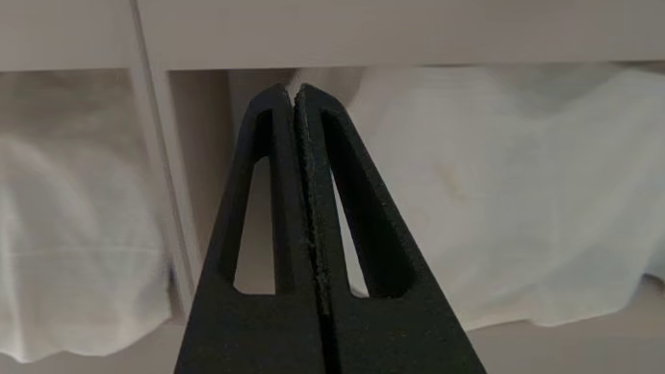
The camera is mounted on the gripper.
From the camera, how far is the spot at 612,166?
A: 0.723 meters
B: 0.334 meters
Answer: A
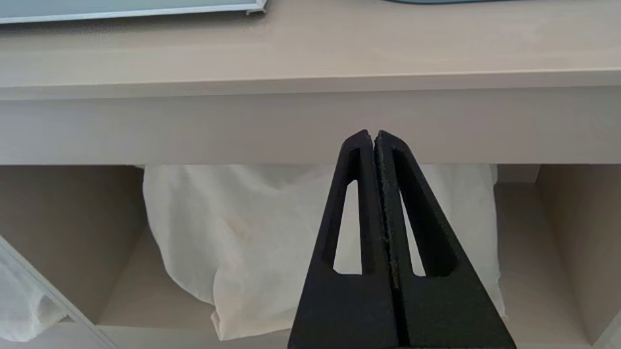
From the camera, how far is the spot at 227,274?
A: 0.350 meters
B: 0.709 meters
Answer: B
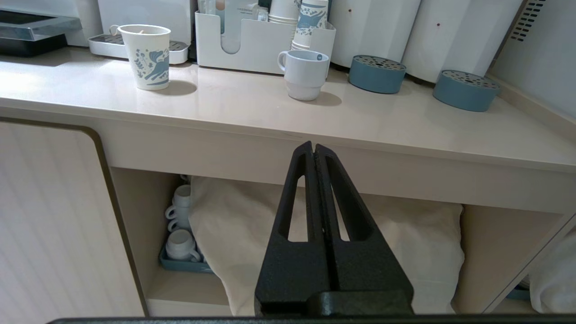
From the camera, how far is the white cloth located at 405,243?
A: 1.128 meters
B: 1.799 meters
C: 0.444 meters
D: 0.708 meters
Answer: D
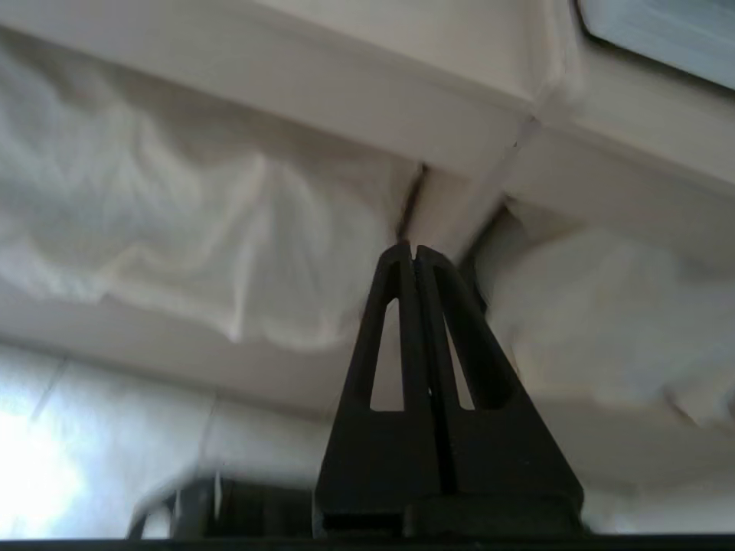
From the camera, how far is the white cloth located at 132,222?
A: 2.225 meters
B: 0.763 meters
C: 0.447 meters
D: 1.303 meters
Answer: B
